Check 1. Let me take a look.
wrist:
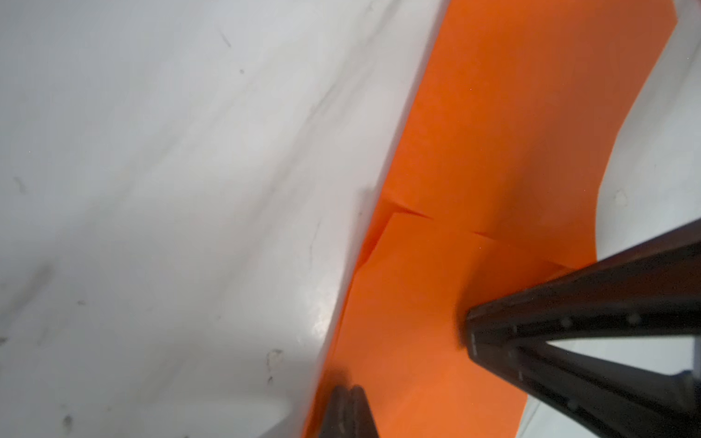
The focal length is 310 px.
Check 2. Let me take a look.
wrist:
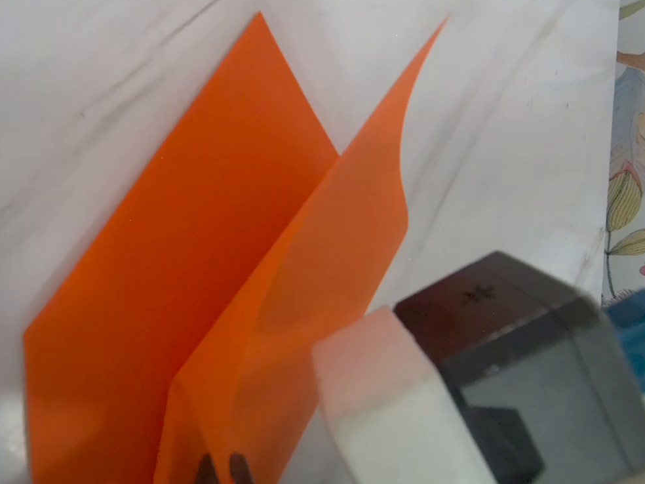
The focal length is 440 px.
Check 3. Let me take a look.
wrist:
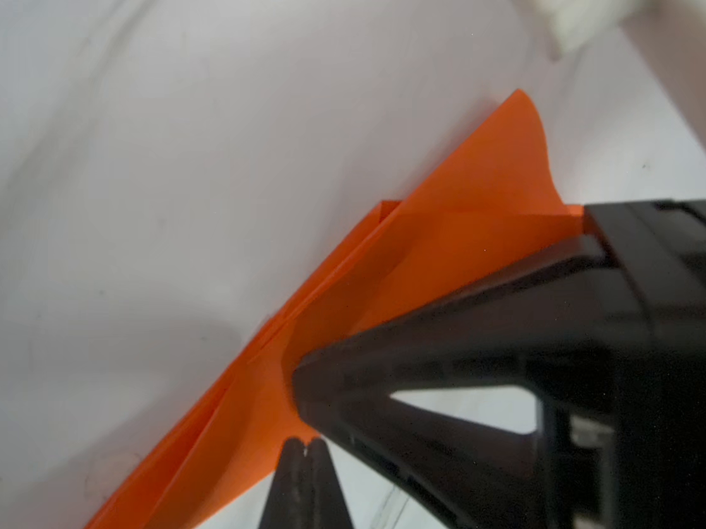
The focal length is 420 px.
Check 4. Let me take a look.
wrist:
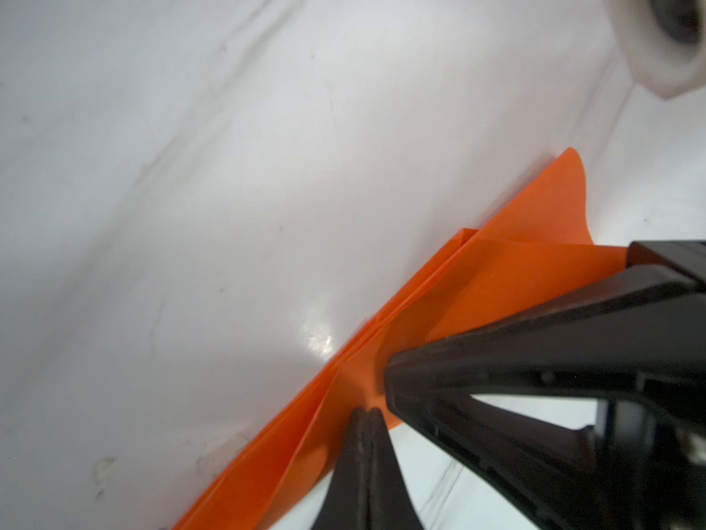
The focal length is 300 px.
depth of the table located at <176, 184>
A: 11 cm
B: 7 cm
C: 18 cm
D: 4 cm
B
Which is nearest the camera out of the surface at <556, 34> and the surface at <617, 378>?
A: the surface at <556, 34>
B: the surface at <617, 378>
B
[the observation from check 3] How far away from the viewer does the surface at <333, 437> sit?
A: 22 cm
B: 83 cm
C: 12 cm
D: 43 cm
C
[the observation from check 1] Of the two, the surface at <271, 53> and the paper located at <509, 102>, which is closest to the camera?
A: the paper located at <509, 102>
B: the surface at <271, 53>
B
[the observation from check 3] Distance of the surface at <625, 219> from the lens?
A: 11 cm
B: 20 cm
A
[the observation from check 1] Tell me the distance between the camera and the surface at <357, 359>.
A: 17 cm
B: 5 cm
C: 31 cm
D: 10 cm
D
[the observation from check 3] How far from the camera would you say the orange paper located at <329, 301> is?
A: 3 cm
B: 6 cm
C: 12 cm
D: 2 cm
C
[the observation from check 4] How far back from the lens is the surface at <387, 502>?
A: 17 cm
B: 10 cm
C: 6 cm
C
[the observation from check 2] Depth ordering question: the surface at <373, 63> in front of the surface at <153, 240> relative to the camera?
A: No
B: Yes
A
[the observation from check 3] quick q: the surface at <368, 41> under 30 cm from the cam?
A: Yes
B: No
A
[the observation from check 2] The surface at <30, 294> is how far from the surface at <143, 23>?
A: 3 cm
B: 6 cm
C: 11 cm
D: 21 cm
B
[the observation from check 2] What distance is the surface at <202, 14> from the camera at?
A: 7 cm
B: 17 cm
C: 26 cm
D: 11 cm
D
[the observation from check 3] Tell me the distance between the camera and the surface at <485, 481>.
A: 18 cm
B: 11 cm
B
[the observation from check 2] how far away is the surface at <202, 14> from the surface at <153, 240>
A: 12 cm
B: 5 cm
B
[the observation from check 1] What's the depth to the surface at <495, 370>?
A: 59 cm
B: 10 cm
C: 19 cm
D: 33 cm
B
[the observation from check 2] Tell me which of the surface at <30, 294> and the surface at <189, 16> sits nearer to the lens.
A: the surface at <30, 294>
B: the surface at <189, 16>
A
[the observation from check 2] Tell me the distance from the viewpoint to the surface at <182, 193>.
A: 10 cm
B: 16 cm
A
